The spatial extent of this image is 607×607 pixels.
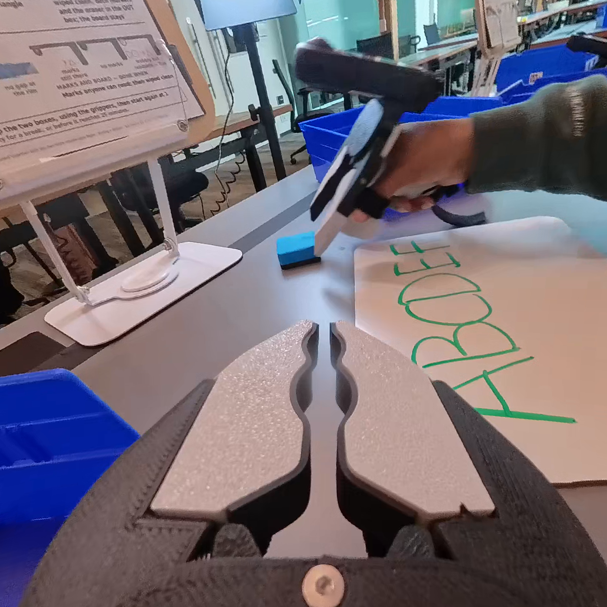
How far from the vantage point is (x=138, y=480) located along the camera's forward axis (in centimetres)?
6.7

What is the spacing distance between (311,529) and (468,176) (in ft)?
1.103

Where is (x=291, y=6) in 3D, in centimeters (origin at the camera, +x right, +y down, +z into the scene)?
(-2.0, -55.5, 75.3)

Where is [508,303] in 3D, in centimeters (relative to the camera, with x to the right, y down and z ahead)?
(17.3, 0.2, 28.6)

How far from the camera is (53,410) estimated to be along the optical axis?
0.170m

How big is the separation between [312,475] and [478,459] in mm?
149

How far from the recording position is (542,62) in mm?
1310

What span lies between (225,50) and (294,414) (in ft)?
20.929

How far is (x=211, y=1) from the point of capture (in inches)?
28.92

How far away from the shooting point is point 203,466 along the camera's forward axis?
2.72 inches

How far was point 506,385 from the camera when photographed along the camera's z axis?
21.8 centimetres

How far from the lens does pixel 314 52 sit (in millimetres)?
313

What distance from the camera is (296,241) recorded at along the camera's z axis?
0.450 m

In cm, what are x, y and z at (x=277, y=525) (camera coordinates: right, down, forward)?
(-0.6, 4.8, 6.9)

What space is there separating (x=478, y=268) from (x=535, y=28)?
657.6 centimetres

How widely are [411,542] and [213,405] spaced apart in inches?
2.13

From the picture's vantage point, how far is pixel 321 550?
0.526 feet
